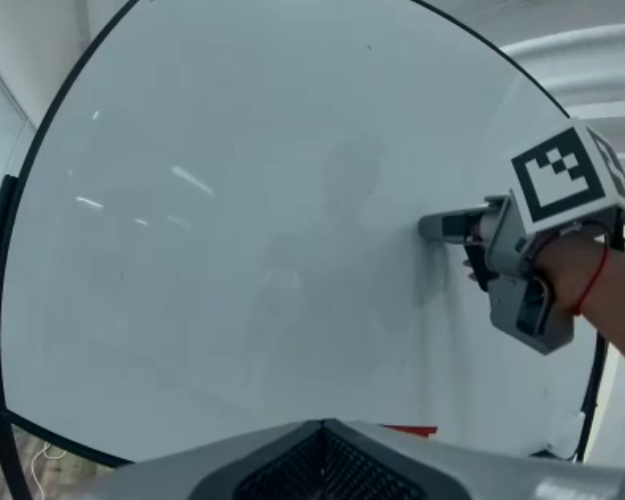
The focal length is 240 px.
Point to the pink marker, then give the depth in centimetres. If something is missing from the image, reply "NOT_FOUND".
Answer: NOT_FOUND
Locate the whiteboard with one point. If something is missing from the image, reply "NOT_FOUND".
Answer: (x=246, y=203)
What's the camera's distance to point (x=211, y=192) in centimetres? Leave out the unit.
Answer: 24.4
